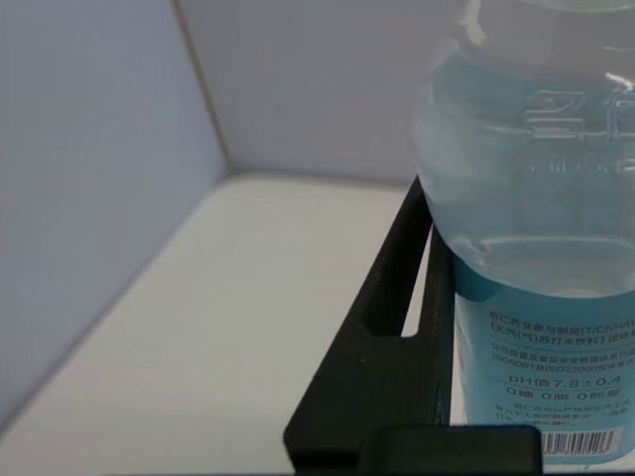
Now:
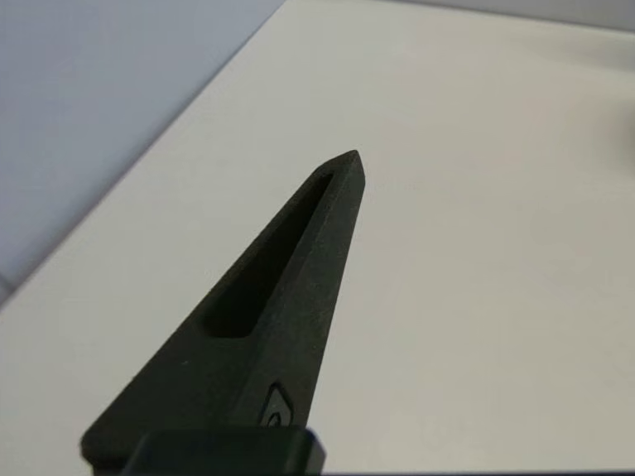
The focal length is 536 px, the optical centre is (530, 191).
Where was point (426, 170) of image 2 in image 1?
out of view
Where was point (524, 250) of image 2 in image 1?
out of view
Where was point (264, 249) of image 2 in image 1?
on the gripper
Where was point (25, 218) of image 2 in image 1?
out of view
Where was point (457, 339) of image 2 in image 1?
out of view
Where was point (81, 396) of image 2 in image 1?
out of view
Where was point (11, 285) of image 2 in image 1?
out of view
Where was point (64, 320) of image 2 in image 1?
out of view
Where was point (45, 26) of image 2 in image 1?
out of view
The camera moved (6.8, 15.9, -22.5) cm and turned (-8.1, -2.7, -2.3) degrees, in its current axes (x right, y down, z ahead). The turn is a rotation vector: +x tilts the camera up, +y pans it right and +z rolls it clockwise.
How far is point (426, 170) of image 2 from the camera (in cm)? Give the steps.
Same point in image 1: out of view, so can't triangulate
Estimated depth ≈ 41.8 cm
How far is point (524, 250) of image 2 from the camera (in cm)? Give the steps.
Same point in image 1: out of view, so can't triangulate
Estimated depth ≈ 37.2 cm
